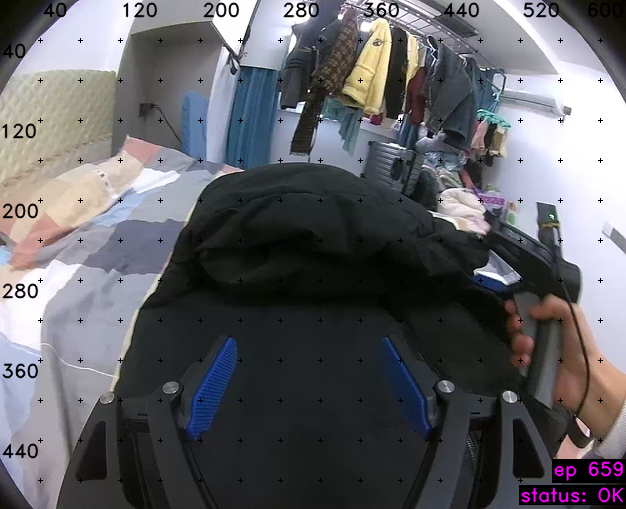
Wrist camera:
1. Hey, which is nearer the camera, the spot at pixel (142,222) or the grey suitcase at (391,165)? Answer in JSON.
{"estimate": "spot at pixel (142,222)"}
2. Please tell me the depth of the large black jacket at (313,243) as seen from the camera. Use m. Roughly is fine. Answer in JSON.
{"estimate_m": 0.26}
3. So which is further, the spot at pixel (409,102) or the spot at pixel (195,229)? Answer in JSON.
{"estimate": "spot at pixel (409,102)"}
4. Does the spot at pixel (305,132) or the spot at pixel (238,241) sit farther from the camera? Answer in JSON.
{"estimate": "spot at pixel (305,132)"}
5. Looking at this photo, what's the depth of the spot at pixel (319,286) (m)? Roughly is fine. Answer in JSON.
{"estimate_m": 0.28}
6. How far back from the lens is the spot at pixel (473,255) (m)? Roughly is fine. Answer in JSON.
{"estimate_m": 0.26}
